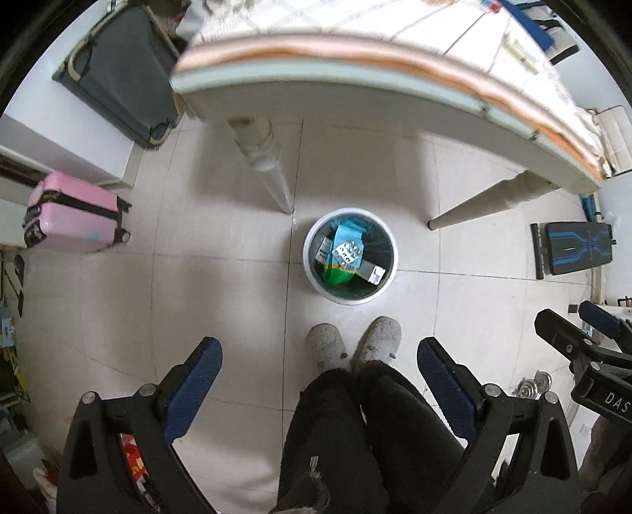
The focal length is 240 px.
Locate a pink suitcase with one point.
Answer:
[75,214]

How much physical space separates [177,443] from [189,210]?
1091 millimetres

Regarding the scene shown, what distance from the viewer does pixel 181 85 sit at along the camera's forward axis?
0.16 metres

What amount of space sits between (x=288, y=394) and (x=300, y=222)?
64.4 cm

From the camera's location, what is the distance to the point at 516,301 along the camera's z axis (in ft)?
2.92

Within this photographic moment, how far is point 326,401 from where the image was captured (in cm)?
51.8

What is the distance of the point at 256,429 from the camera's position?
2.703 ft

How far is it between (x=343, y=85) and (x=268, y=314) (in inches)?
30.46

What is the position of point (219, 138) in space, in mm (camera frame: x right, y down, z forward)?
(-421, -554, 866)

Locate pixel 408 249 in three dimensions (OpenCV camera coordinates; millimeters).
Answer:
(341, -72, 873)

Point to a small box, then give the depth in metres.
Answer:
[373, 273], 0.624 metres

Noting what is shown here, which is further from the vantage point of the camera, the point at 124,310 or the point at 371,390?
the point at 124,310

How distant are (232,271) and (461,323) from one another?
3.071ft

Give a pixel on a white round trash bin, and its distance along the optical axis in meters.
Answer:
(312, 259), 0.665 meters

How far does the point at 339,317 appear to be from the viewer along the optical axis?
85.5 centimetres

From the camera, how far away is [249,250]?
2.788 ft

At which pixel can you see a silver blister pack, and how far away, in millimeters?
(348, 250), 680 millimeters

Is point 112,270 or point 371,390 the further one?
point 112,270

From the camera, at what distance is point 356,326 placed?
2.809ft

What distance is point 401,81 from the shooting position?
166mm
